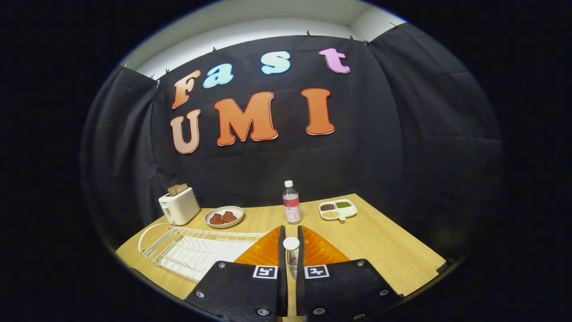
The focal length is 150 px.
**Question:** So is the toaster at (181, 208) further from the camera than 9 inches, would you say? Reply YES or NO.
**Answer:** YES

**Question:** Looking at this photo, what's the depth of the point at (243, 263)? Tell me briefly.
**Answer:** 3.0 inches or so.

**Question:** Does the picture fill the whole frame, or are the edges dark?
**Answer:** The edges are dark, around a rounded fisheye view.

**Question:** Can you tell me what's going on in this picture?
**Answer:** A gripper with orange fingers reaches over a wooden table holding a toaster, plates of food, a bottle and a white wire rack, with colorful letters on a black curtain behind.

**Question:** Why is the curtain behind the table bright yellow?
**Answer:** It isn't yellow; the curtain is black.

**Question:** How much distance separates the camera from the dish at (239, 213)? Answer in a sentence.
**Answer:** The depth is 24.1 inches.

